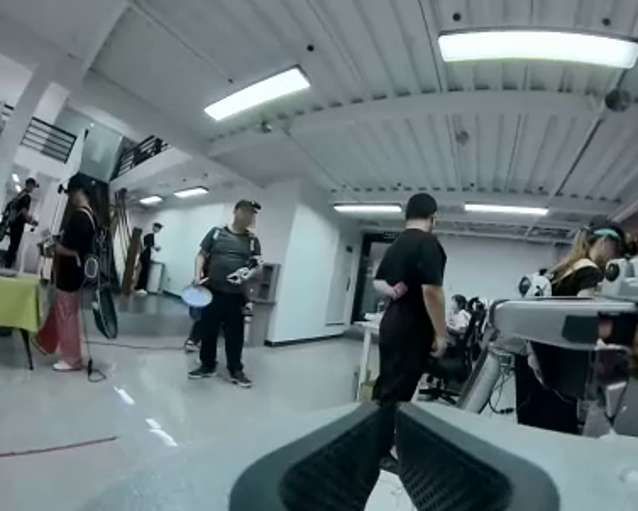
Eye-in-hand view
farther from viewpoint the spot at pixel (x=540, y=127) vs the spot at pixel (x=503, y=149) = The spot at pixel (x=503, y=149)
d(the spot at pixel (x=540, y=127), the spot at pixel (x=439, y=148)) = 1.26 m
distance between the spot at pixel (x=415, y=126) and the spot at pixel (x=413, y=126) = 0.02 m
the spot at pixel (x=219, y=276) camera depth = 2.43 m
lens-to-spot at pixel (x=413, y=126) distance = 2.68 m
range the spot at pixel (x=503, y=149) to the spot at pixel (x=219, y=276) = 3.49 m
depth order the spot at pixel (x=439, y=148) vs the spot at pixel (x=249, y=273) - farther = The spot at pixel (x=439, y=148)
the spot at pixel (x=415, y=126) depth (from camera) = 2.68 m
